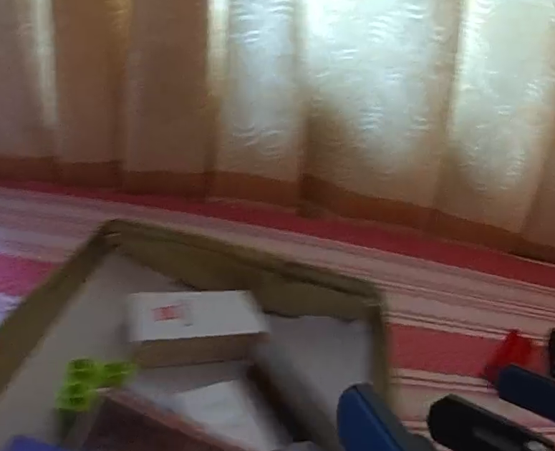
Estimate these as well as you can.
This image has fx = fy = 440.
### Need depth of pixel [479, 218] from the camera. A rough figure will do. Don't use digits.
five hundred ten millimetres

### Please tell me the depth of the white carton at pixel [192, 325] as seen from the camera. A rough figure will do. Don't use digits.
two hundred forty-one millimetres

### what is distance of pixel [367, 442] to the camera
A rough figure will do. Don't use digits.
ninety-five millimetres

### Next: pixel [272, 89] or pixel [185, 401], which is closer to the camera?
pixel [185, 401]

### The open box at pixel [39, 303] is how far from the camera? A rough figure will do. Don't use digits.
two hundred twelve millimetres

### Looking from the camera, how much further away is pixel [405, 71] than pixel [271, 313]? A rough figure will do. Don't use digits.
ninety-six millimetres

